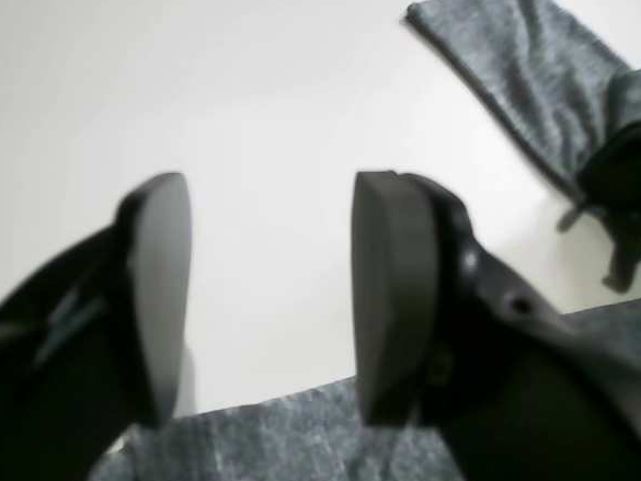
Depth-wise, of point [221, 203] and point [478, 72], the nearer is point [221, 203].
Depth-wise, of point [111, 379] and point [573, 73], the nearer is point [111, 379].
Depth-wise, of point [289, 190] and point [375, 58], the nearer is point [289, 190].
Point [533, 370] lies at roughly 3.0 inches from the camera.
